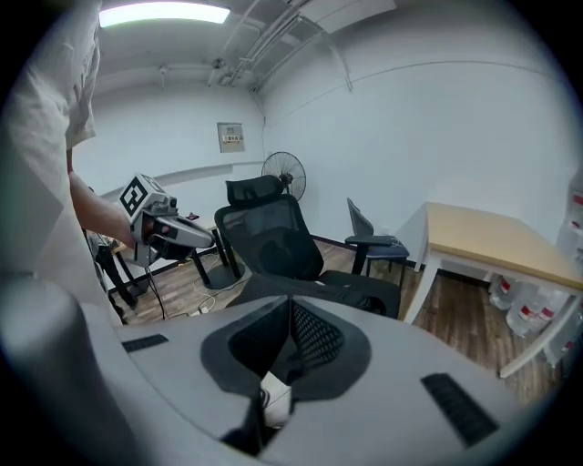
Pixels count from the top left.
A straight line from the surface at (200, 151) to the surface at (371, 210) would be 262.2 centimeters long.
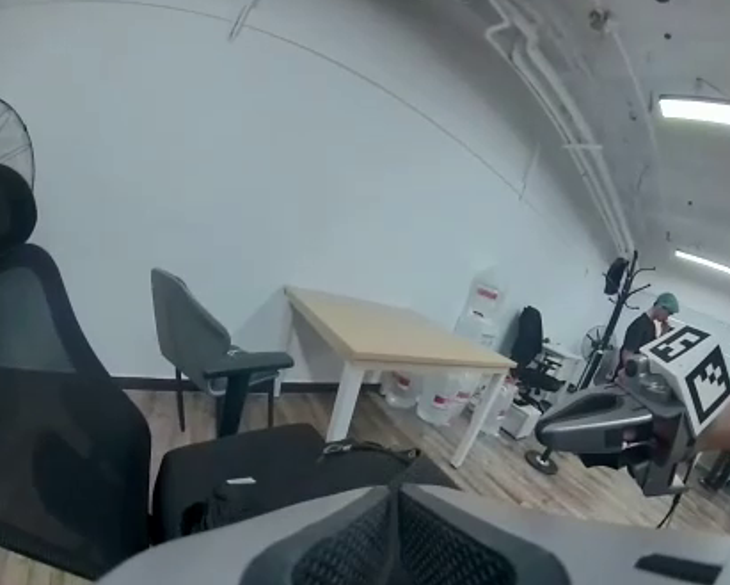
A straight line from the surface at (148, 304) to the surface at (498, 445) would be 262.5 centimeters long.
